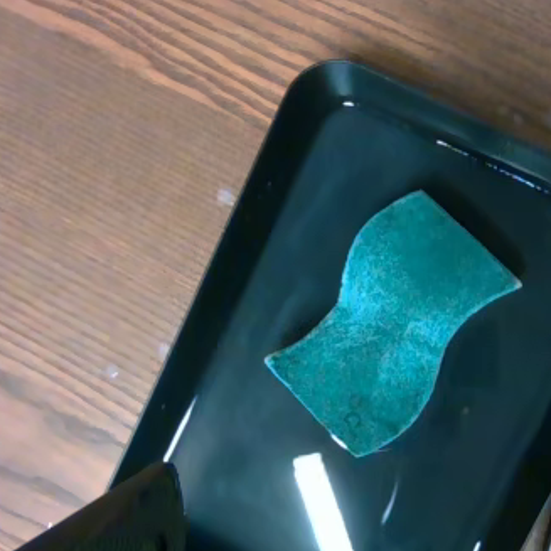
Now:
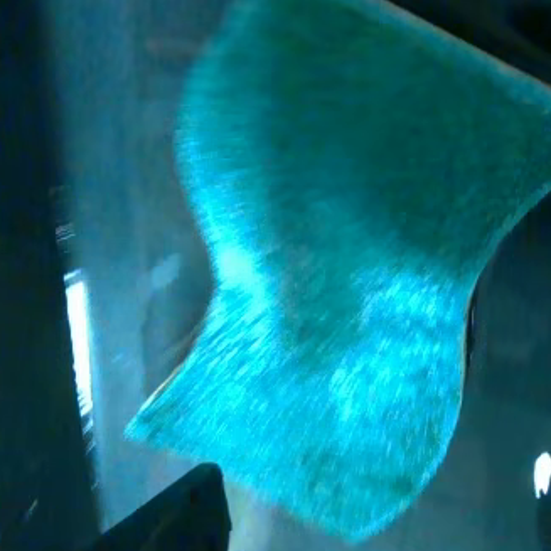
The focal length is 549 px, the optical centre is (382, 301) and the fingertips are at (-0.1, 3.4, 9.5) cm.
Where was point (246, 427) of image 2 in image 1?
[327, 375]
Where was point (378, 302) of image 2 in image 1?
[414, 326]
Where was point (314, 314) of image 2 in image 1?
[384, 324]
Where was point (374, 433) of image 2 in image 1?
[389, 394]
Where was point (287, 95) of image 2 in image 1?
[406, 234]
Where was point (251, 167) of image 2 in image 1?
[382, 256]
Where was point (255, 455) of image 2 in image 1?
[324, 392]
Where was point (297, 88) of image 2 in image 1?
[411, 233]
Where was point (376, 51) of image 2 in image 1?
[443, 230]
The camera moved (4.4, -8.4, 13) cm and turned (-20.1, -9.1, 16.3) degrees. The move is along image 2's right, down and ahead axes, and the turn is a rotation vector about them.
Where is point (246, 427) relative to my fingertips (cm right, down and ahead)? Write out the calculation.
Match in image 1: (327, 375)
Lens distortion: small
With the camera's turn undone = (327, 375) rotated by (20.1, 9.1, -16.3) degrees = (409, 182)
Shift in y = 182 − 427 = -245 px
Pixels from centre = 182 − 301 = -119 px
Depth = (focal length × move down − pixels from centre × move ahead) ÷ shift = (549 × (-8.4) − (-119) × 13) ÷ (-245) = (-4611.6 − (-1547)) ÷ (-245) = -3064.6 ÷ (-245) = 12.5 cm
Right of the camera = (x − centre x) × depth ÷ focal length = (246 − 382) × 12.5 ÷ 549 = -3.1 cm
Down from the camera = (y − centre y) × depth ÷ focal length = (427 − 301) × 12.5 ÷ 549 = 2.9 cm
From the fingertips = (right, down, depth) − fingertips = (-3.1, 2.9, 12.5) − (-0.1, 3.4, 9.5) = (-3.0, -0.5, 3.0) cm
If I closed now, would that point be between the fingertips? no
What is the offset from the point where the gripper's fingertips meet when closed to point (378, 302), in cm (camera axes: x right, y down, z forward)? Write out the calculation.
Match in image 1: (414, 326)
Lens distortion: small
With the camera's turn undone = (414, 326) rotated by (20.1, 9.1, -16.3) degrees = (484, 104)
Shift in y = 104 − 302 = -198 px
Pixels from centre = 104 − 301 = -197 px
Depth = (focal length × move down − pixels from centre × move ahead) ÷ shift = (549 × (-8.4) − (-197) × 13) ÷ (-198) = (-4611.6 − (-2561)) ÷ (-198) = -2050.6 ÷ (-198) = 10.4 cm
Right of the camera = (x − centre x) × depth ÷ focal length = (378 − 382) × 10.4 ÷ 549 = -0.1 cm
Down from the camera = (y − centre y) × depth ÷ focal length = (302 − 301) × 10.4 ÷ 549 = 0.0 cm
From the fingertips = (right, down, depth) − fingertips = (-0.1, 0.0, 10.4) − (-0.1, 3.4, 9.5) = (0.0, -3.4, 0.9) cm
If I closed now, would that point be between the fingertips? no
